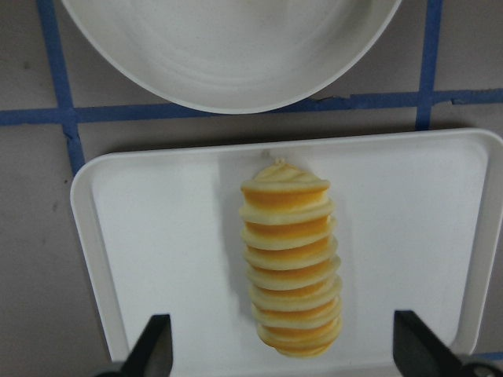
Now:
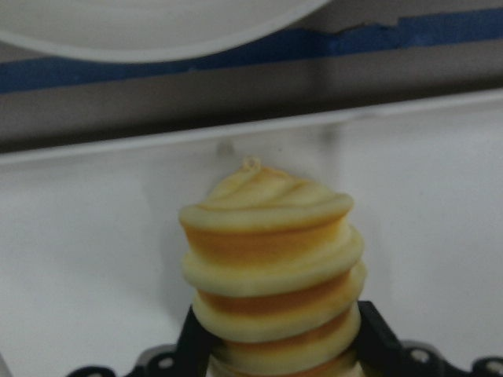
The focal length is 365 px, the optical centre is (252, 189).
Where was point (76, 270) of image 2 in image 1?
[168, 219]
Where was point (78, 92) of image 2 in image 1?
[185, 121]
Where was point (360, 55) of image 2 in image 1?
[331, 111]
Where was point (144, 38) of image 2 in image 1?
[230, 102]
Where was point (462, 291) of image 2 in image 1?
[387, 246]
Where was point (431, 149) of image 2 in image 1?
[368, 161]
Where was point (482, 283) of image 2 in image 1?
[399, 241]
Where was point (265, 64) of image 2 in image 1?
[282, 113]
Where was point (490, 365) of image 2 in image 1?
on the gripper
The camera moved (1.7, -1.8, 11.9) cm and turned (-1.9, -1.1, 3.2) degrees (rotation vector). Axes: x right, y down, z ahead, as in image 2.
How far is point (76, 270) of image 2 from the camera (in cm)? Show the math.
Same point in image 1: (168, 219)
Lens distortion: small
With the camera's turn undone = (168, 219) rotated by (1.9, 1.1, -3.2) degrees = (177, 211)
Parallax in x = 177 − 76 = 101 px
Pixels from centre = 177 − 252 = -75 px
Depth = (focal length × move right − pixels from centre × move ahead) / parallax = (365 × 1.7 − (-75) × 11.9) / 101 = (620.5 − (-892.5)) / 101 = 1513 / 101 = 15.0 cm
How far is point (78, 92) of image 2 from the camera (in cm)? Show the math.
Same point in image 1: (185, 121)
Lens distortion: small
With the camera's turn undone = (185, 121) rotated by (1.9, 1.1, -3.2) degrees = (188, 112)
Parallax in x = 188 − 78 = 110 px
Pixels from centre = 188 − 252 = -64 px
Depth = (focal length × move right − pixels from centre × move ahead) / parallax = (365 × 1.7 − (-64) × 11.9) / 110 = (620.5 − (-761.6)) / 110 = 1382.1 / 110 = 12.6 cm
